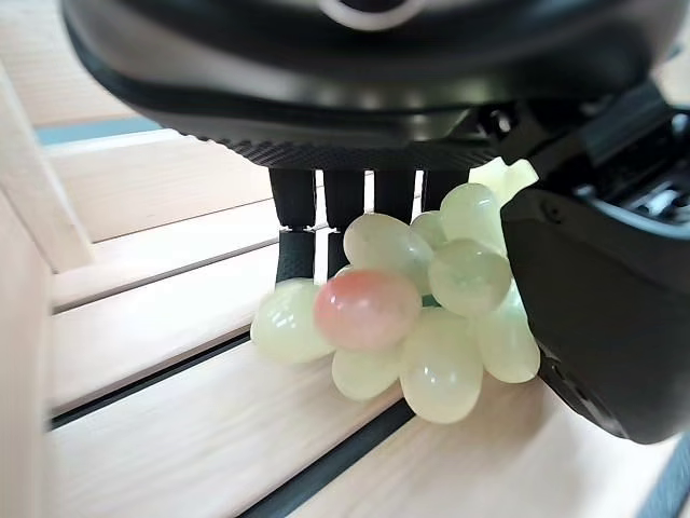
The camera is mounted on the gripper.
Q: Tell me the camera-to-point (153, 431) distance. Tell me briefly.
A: The depth is 10.7 cm.
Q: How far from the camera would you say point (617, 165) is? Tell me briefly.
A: It's about 5.2 cm away.
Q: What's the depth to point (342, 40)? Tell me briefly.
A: The depth is 4.3 cm.
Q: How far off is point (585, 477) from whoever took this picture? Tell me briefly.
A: 11.1 cm or so.
